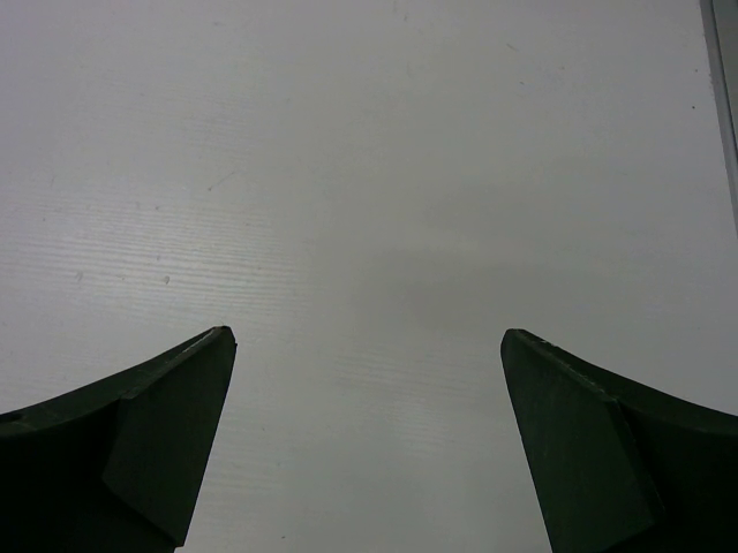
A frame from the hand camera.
Would you say pixel (x=444, y=345) is behind pixel (x=160, y=45), depth-wise, from the camera's view? -> Nope.
Would you say pixel (x=321, y=106) is behind pixel (x=211, y=378), depth-wise, from the camera's view? -> Yep.
the depth at pixel (x=22, y=137)? [centimetres] Leave out the unit. -> 30.1
Need depth of pixel (x=21, y=149) from the camera. [centimetres] Leave out the unit. -> 29.9
Let me know the depth of pixel (x=490, y=350). [centimetres] Leave out the unit. -> 28.8
